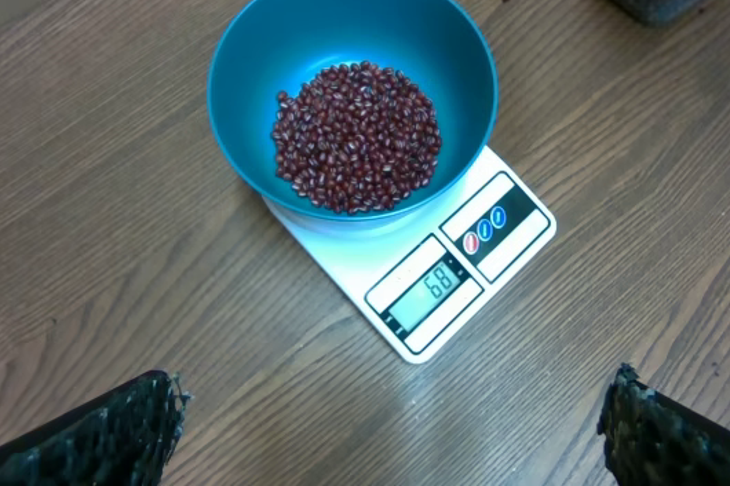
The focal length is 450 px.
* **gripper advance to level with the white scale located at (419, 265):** 20.2 centimetres
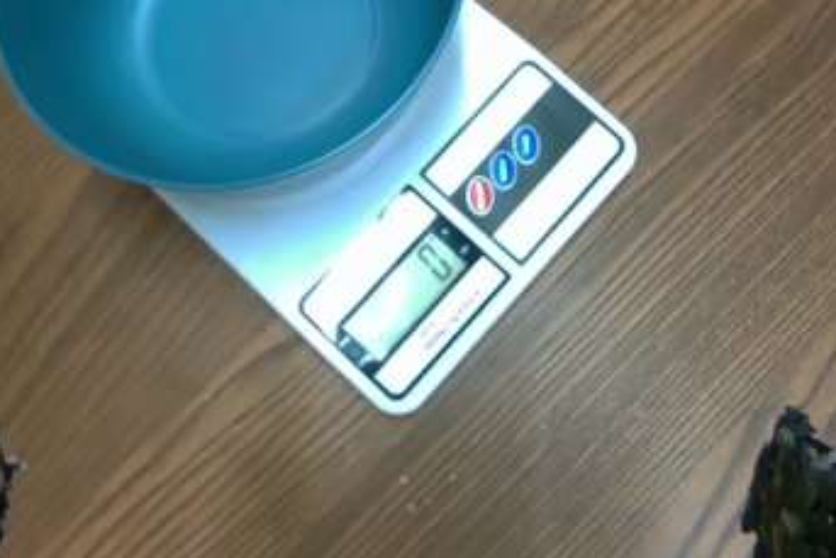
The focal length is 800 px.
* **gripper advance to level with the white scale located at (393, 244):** 20.5 centimetres
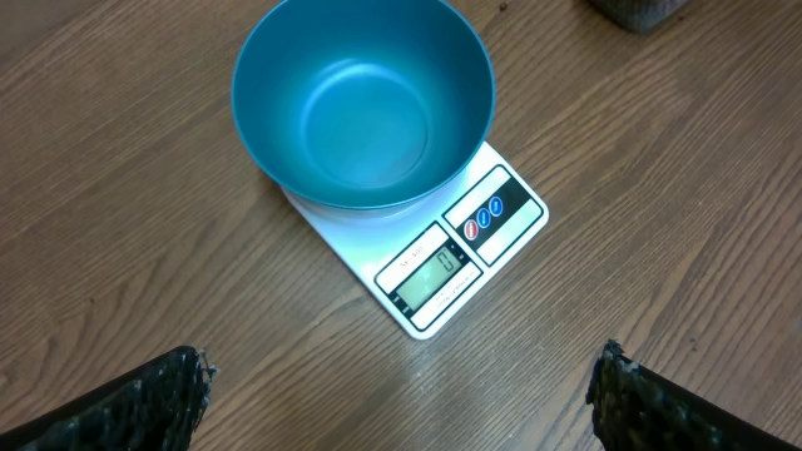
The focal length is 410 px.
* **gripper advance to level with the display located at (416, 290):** 18.4 centimetres
